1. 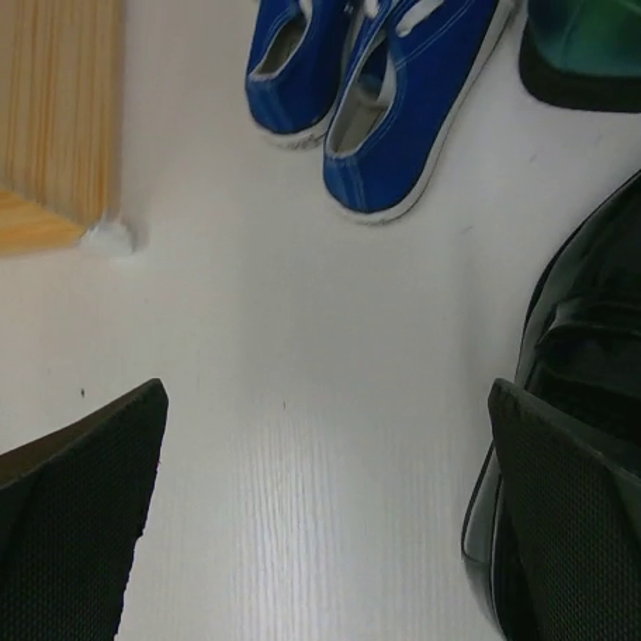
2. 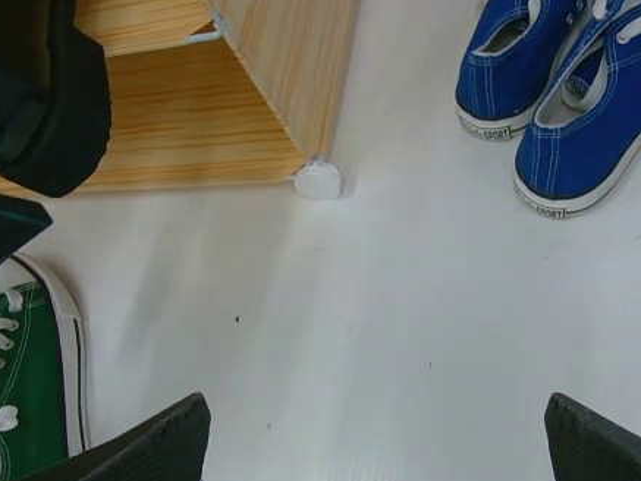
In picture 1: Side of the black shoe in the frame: right.
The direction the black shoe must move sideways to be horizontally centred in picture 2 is right.
